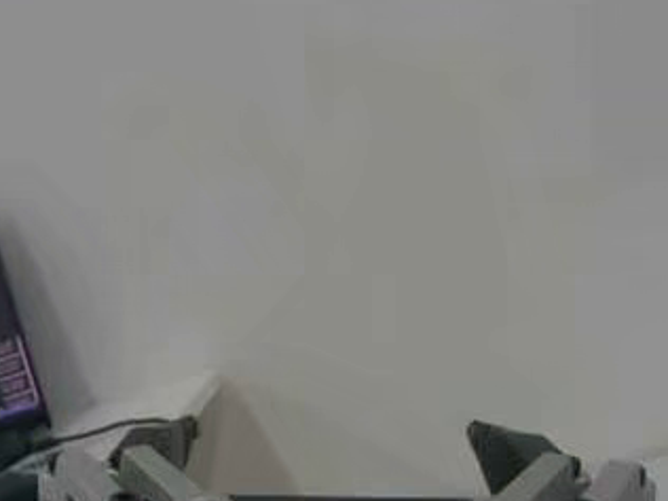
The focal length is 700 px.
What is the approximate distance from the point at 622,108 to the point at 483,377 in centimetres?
27.5

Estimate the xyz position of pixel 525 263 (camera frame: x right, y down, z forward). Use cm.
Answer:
(17.7, 1.2, 65.3)

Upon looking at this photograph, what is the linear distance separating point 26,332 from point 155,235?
196 mm

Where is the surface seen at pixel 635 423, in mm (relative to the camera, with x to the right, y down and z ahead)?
(282, 163, 659)

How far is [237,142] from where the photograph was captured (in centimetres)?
68.2

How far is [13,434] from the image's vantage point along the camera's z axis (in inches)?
28.18

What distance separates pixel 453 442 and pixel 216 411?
9.76 inches

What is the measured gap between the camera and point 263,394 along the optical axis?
72.1 centimetres

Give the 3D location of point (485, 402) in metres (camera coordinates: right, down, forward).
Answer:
(0.147, 0.148, 0.681)

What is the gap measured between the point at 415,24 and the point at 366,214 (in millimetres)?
179

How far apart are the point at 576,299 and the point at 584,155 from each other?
131mm

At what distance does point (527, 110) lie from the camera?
63.2 cm

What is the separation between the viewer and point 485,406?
68.2cm

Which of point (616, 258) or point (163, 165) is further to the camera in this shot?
point (163, 165)

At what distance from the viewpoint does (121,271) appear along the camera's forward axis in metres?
0.727

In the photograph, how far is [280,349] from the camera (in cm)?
71.0

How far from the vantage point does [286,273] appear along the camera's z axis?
2.281 feet

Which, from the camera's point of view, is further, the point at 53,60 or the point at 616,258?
the point at 53,60

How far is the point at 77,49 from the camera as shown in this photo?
0.696 meters

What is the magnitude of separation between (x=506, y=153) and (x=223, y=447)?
16.48 inches
